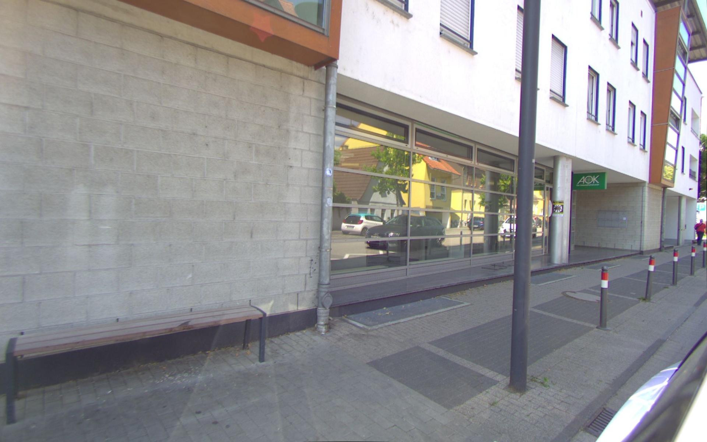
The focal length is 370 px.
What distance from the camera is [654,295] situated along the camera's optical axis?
7109mm

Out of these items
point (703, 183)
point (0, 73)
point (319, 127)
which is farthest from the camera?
point (703, 183)

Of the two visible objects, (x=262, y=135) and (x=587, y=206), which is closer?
(x=262, y=135)

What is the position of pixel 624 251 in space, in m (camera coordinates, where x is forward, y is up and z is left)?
(15.83, -1.44, -11.94)

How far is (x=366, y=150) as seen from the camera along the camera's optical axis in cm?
864

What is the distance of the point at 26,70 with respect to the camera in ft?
8.89

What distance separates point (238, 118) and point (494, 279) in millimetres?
5913

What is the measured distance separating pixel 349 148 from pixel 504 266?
452 cm

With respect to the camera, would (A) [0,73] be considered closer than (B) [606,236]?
Yes

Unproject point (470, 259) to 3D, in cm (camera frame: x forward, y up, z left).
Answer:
(842, -94, -280)

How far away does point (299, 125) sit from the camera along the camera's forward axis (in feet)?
13.9

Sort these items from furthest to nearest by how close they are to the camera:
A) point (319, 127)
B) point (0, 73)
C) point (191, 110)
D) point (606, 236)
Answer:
point (606, 236) > point (319, 127) > point (191, 110) > point (0, 73)

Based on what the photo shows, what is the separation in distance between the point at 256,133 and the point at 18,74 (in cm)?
187

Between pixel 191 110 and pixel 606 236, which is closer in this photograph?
pixel 191 110

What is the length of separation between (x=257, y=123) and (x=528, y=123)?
8.67ft

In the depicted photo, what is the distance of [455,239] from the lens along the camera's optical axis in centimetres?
878

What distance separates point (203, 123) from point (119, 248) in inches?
52.0

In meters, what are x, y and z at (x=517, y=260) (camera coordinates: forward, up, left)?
(9.95, -1.16, -4.60)

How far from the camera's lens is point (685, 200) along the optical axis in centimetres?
2247

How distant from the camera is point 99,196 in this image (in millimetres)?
3008

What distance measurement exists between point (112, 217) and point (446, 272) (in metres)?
6.10

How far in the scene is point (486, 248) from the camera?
11252mm

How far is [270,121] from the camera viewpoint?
3970mm
